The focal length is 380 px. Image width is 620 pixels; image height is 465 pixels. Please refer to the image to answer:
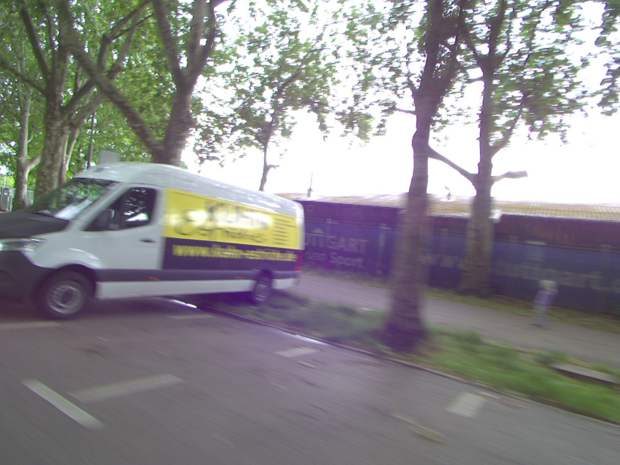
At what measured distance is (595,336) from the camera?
8912mm

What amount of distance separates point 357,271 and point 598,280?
27.7ft

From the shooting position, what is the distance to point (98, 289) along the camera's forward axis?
602cm

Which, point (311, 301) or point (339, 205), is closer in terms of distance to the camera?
point (311, 301)

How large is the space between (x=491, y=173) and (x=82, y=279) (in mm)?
11998

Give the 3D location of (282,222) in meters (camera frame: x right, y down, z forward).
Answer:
(-0.68, -0.23, 9.70)

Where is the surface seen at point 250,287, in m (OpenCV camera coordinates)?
(-1.34, 1.21, 8.78)

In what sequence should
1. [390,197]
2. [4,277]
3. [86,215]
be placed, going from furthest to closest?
[390,197] → [86,215] → [4,277]

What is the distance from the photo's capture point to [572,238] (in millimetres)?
16256

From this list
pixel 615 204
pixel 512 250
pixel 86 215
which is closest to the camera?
pixel 86 215

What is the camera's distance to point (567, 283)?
12.1m

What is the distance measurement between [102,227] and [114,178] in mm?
1007

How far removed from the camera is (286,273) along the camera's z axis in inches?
390

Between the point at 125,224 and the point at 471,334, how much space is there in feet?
22.2

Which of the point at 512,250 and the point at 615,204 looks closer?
the point at 512,250

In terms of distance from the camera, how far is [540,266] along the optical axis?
40.9ft

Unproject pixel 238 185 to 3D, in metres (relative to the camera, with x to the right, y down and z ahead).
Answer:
(-1.57, -1.00, 8.54)

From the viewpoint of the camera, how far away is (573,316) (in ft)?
35.9

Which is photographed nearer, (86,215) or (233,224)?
(86,215)

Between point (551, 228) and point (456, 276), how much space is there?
620 cm

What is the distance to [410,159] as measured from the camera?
6.70 m

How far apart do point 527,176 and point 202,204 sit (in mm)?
13165

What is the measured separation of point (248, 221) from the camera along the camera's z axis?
861 cm
